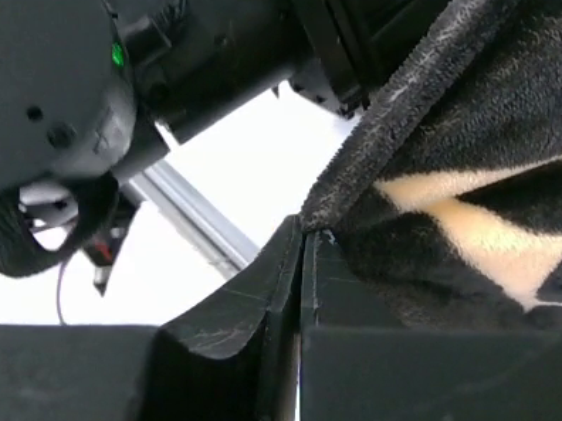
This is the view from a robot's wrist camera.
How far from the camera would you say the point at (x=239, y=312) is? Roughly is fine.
That's 84 mm.
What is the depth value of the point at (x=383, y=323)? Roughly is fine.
The point at (x=383, y=323) sits about 80 mm away.
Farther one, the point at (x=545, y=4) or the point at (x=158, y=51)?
Probably the point at (x=158, y=51).
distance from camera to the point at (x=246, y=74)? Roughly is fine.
Somewhere near 194 mm.
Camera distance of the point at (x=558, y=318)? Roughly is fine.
210 mm.
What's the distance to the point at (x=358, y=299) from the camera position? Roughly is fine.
Estimated at 88 mm.
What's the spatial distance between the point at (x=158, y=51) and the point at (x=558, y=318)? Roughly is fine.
176 mm or so.
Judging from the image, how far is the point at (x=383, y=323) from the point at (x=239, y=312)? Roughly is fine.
About 21 mm, straight-line.
